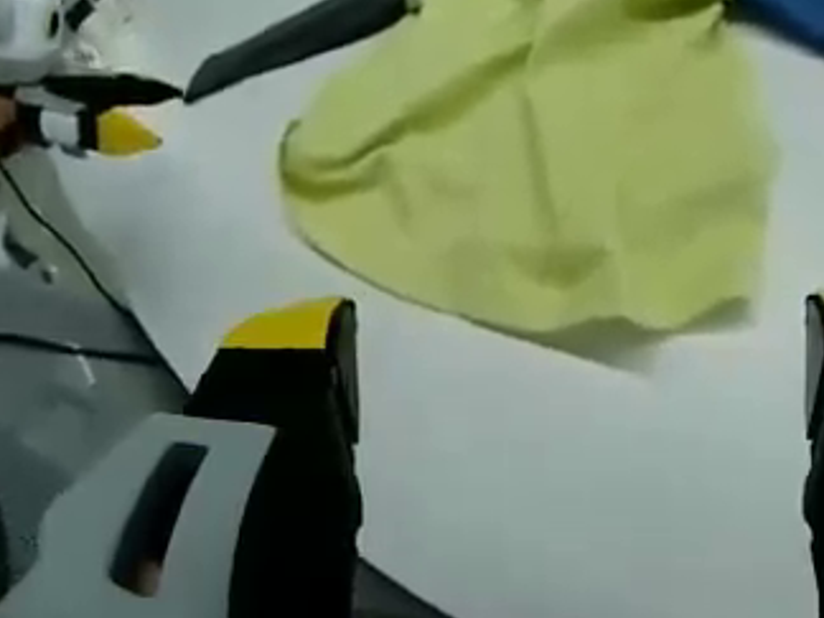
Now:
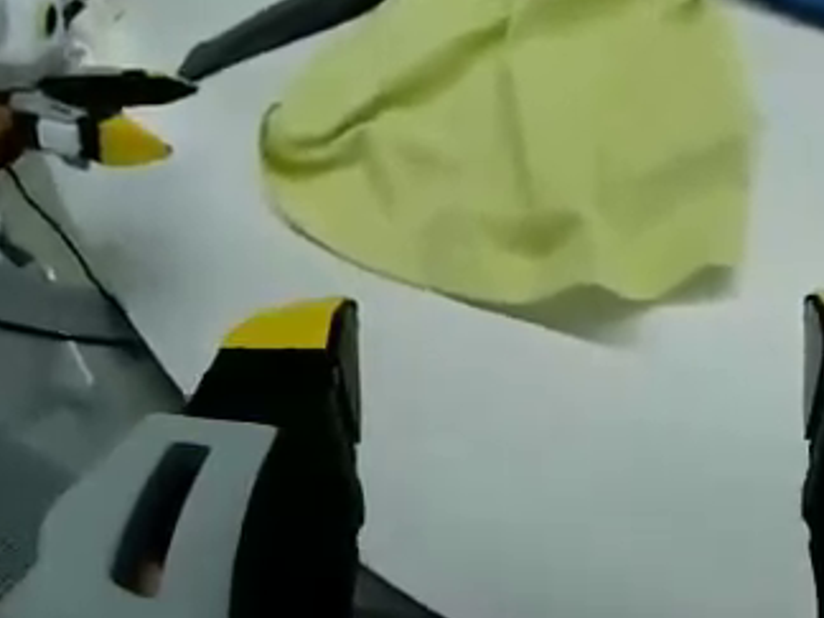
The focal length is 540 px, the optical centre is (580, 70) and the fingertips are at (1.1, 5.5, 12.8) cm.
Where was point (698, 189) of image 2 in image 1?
[715, 218]
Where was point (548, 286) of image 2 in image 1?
[572, 316]
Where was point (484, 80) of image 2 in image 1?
[505, 106]
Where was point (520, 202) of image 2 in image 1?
[542, 229]
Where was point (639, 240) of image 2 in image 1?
[658, 268]
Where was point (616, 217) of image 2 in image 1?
[635, 242]
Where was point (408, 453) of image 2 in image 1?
[417, 464]
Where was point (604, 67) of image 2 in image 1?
[624, 96]
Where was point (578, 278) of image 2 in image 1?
[602, 309]
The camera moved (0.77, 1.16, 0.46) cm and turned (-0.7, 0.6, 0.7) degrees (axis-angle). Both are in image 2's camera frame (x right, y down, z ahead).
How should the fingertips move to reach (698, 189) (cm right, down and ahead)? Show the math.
Match in image 1: (715, 218)
Lens distortion: too large to triangulate
Depth ~ 20.7 cm
Right of the camera ~ 4.7 cm
Down from the camera ~ 4.7 cm
From the fingertips = (right, down, depth) - fingertips = (4.7, 4.7, 20.7) - (1.1, 5.5, 12.8) = (3.6, -0.8, 7.9) cm
Between the fingers? no
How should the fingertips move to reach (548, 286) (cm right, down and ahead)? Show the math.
Match in image 1: (572, 316)
Lens distortion: too large to triangulate
Depth ~ 19.0 cm
Right of the camera ~ -1.2 cm
Down from the camera ~ 8.1 cm
From the fingertips = (right, down, depth) - fingertips = (-1.2, 8.1, 19.0) - (1.1, 5.5, 12.8) = (-2.3, 2.6, 6.2) cm
Between the fingers? no
